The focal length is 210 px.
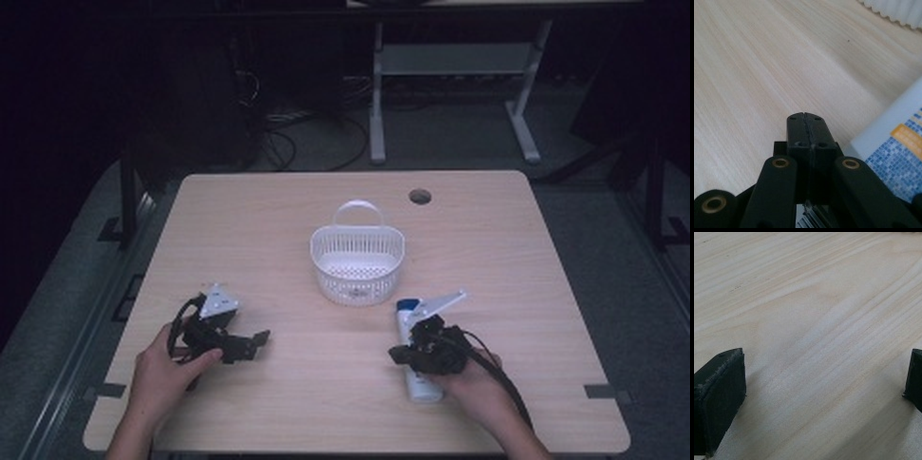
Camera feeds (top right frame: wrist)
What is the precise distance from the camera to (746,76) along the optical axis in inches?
6.09

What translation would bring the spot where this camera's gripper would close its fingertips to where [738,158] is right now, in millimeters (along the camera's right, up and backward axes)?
(-41, -23, -19)

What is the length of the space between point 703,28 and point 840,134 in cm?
15.5

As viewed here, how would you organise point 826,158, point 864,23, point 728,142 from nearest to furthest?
point 826,158, point 728,142, point 864,23

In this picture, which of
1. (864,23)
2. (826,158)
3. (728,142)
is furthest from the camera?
(864,23)

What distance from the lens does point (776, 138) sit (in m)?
0.14

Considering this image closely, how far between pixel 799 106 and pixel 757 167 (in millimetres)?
49

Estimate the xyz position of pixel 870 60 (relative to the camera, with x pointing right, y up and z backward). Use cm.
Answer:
(4.3, 3.7, -15.0)

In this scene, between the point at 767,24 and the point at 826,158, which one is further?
the point at 767,24

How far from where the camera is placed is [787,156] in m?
0.07

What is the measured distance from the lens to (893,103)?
12.5 cm

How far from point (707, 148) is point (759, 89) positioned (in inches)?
2.17

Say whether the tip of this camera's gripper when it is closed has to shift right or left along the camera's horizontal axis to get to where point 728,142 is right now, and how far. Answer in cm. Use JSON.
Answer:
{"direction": "left", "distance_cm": 4.9}

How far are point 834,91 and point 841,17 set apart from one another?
6.6 centimetres

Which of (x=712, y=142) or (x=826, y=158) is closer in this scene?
(x=826, y=158)

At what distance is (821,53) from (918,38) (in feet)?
0.22

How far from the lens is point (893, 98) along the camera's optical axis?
0.14 m

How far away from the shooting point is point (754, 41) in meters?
0.17

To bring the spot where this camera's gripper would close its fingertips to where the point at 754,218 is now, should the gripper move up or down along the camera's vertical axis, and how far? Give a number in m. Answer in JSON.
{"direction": "down", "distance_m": 0.018}

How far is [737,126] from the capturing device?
14.0 cm

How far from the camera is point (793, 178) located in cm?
6.3

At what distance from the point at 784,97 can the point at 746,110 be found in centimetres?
2.9

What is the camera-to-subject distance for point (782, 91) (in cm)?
14.7

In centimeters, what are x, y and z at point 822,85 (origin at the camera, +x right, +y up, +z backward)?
(1.0, 1.9, -14.6)

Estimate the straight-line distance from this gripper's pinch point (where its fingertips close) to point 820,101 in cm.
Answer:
3.6

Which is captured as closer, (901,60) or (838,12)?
(901,60)

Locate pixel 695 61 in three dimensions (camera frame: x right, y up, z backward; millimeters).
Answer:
(-96, 45, -165)
